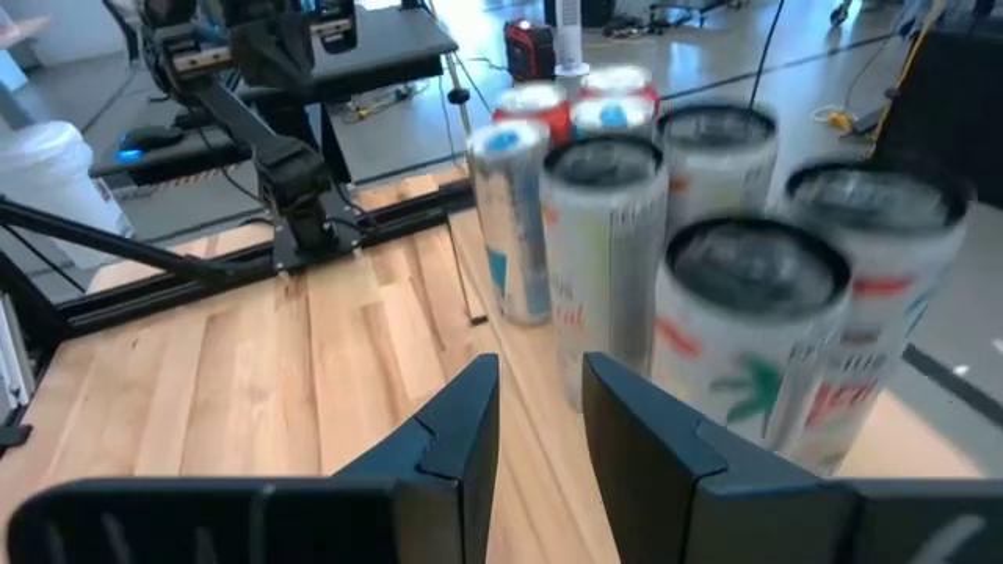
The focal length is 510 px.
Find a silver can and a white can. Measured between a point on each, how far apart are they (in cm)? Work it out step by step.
Silver can: at (506, 146), depth ≈ 29.8 cm
White can: at (754, 276), depth ≈ 16.0 cm
Gap in the image plane ≈ 10.9 cm
Depth gap = 29.8 - 16.0 = 13.8 cm
Straight-line distance = sqrt(gap in the image plane^2 + depth gap^2) = sqrt(10.9^2 + 13.8^2) = 17.6 cm
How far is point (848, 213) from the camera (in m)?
0.177
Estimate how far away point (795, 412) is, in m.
0.163
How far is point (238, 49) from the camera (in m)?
0.455
